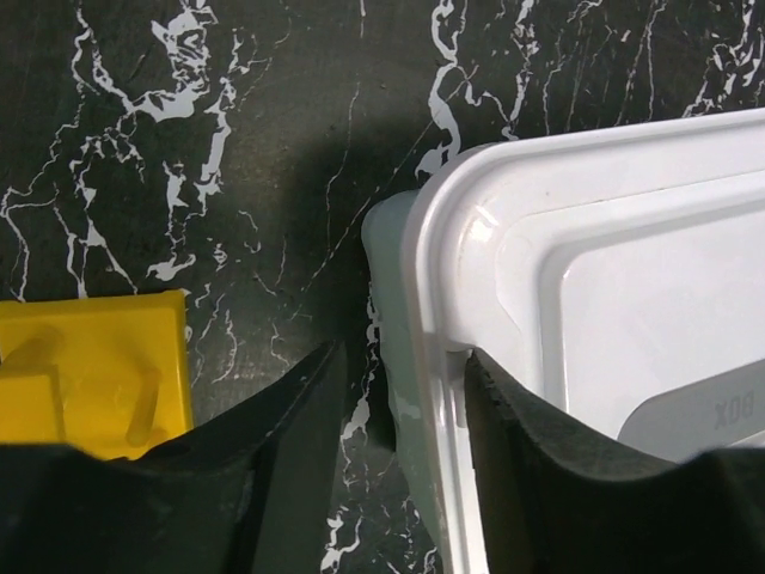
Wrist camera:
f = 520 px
Input: how far from the lid are the gripper tips right now
A rough figure will do.
Output: ~8 centimetres
